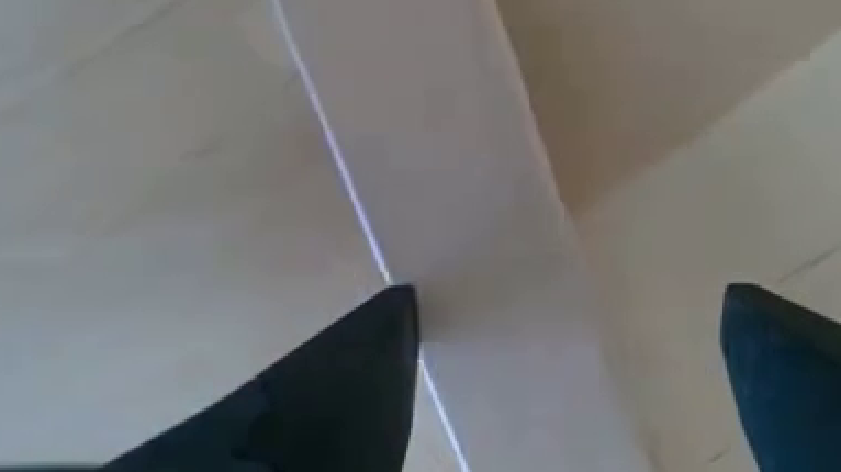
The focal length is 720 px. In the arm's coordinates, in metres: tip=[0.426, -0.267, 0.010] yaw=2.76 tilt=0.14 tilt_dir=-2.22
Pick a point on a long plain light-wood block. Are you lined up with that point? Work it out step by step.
Long plain light-wood block: pixel (431, 189)
Spot straight below the gripper: (553, 301)
Offset right in the picture ≈ -0.020 m
Offset up in the picture ≈ 0.019 m
Picture right, in the arm's axes = (cos(yaw), sin(yaw)) = (cos(2.76), sin(2.76)) = (-0.928, 0.372)
Picture up, in the arm's axes = (-sin(yaw), cos(yaw)) = (-0.372, -0.928)
Move = offset right * picture right + offset up * picture up = -0.020 * (-0.928, 0.372) + 0.019 * (-0.372, -0.928) = (0.011, -0.025) m
New position = tip + move = (0.426, -0.267) + (0.011, -0.025) = (0.437, -0.292) m
Length of the move = sqrt(0.011^2 + (-0.025)^2) = 0.027 m
Lined up (within 0.02 m)? 0.027 >= 0.02, so no
